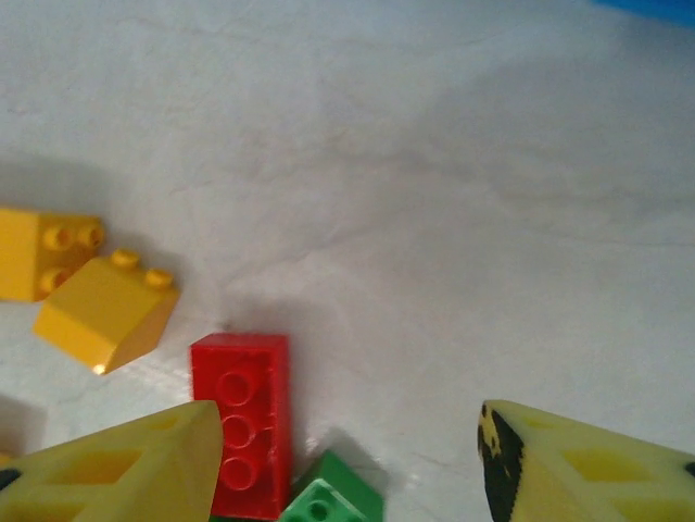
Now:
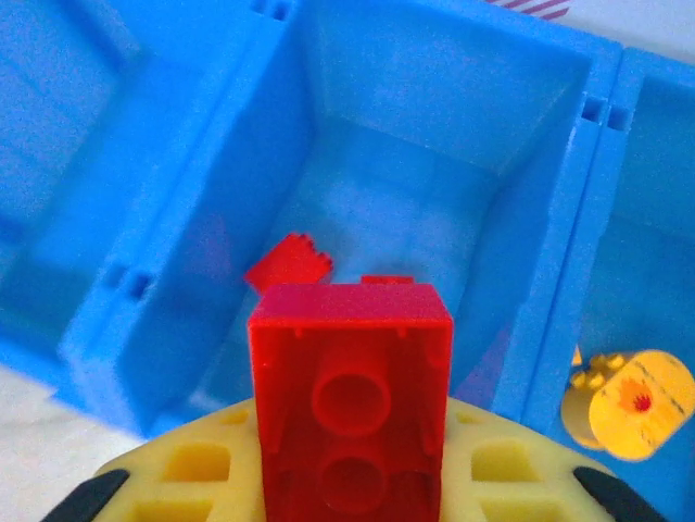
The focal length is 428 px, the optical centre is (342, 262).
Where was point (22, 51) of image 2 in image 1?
out of view
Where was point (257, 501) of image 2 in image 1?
on the gripper
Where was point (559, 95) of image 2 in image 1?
out of view
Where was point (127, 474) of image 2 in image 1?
on the gripper
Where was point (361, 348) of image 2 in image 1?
moved
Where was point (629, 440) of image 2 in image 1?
out of view
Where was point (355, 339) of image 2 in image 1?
moved
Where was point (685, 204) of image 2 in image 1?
out of view
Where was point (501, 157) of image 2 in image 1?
out of view
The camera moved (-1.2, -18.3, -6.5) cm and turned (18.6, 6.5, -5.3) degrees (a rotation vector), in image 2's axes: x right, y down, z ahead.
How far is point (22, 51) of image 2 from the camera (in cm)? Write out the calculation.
Same point in image 1: out of view, so can't triangulate
Estimated depth ≈ 23.5 cm
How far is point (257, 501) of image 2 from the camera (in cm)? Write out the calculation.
Same point in image 1: it moves with the camera, so can't triangulate
Estimated depth ≈ 5.8 cm
